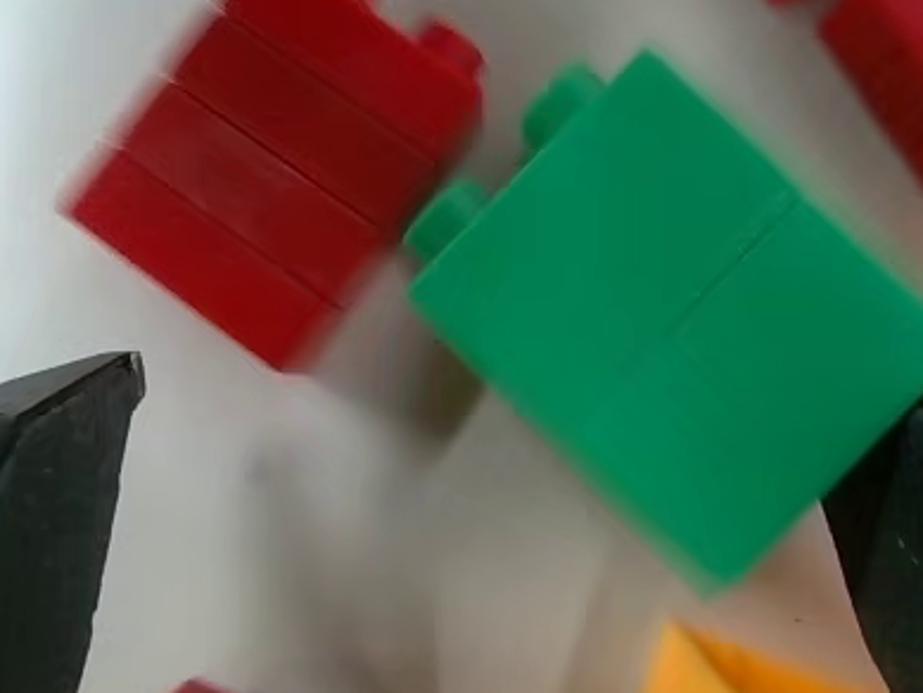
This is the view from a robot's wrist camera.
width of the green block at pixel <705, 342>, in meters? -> Approximately 0.038 m.
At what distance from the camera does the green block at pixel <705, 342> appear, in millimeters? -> Somewhere near 81 mm.
